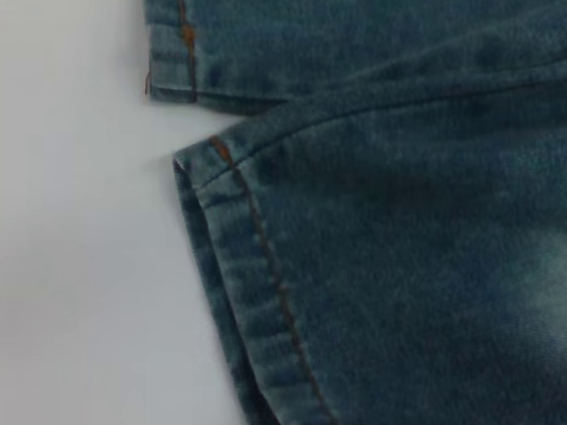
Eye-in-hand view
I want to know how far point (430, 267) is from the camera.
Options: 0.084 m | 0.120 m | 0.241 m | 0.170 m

0.241 m

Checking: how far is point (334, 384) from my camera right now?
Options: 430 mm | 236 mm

236 mm

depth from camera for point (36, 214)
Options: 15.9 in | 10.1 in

10.1 in

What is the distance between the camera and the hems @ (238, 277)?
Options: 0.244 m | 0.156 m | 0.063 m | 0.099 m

0.244 m

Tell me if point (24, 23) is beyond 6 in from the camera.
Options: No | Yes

Yes

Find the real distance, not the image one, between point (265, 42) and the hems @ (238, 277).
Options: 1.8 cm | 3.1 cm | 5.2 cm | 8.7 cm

8.7 cm

